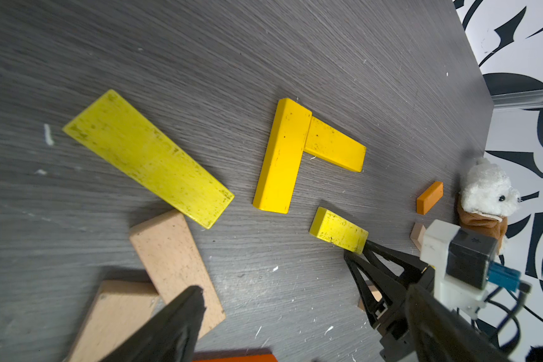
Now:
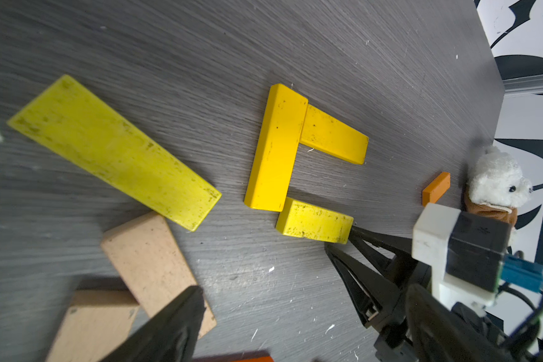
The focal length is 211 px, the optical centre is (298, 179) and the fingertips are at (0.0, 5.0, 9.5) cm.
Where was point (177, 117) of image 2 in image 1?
[197, 126]
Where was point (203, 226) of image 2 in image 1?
[216, 225]
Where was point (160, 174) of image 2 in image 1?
[183, 176]
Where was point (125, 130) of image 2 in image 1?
[156, 137]
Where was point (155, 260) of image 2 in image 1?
[175, 254]
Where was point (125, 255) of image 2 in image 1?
[150, 248]
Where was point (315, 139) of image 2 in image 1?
[318, 148]
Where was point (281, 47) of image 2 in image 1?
[289, 66]
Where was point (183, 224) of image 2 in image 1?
[200, 222]
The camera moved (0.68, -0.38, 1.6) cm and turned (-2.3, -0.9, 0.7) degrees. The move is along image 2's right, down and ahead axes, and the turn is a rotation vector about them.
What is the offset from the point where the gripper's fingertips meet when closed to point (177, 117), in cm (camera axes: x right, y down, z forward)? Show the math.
Same point in image 1: (197, 126)
Lens distortion: small
With the camera's turn undone = (197, 126) rotated by (2.3, 0.9, -0.7) degrees = (199, 119)
Disparity in x = 199 - 177 = 22 px
Pixels from centre = 199 - 298 = -99 px
Depth = (focal length × move right - pixels from centre × move ahead) / disparity = (211 × 0.68 - (-99) × 1.6) / 22 = (143.48 - (-158.4)) / 22 = 301.88 / 22 = 13.7 cm
Right of the camera ≈ -7.9 cm
Down from the camera ≈ -3.8 cm
Offset = (right, down, depth) - fingertips = (-7.9, -3.8, 13.7) - (0.0, 5.0, 9.5) = (-7.9, -8.8, 4.2) cm
If I closed now, would that point be between the fingertips? no
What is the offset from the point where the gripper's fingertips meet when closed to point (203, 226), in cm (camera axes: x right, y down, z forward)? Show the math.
Same point in image 1: (216, 225)
Lens distortion: small
With the camera's turn undone = (216, 225) rotated by (2.3, 0.9, -0.7) degrees = (221, 217)
Disparity in x = 221 - 203 = 18 px
Pixels from centre = 221 - 298 = -77 px
Depth = (focal length × move right - pixels from centre × move ahead) / disparity = (211 × 0.68 - (-77) × 1.6) / 18 = (143.48 - (-123.2)) / 18 = 266.68 / 18 = 14.8 cm
Right of the camera ≈ -6.7 cm
Down from the camera ≈ 3.1 cm
Offset = (right, down, depth) - fingertips = (-6.7, 3.1, 14.8) - (0.0, 5.0, 9.5) = (-6.7, -1.9, 5.3) cm
If I closed now, would that point be between the fingertips? no
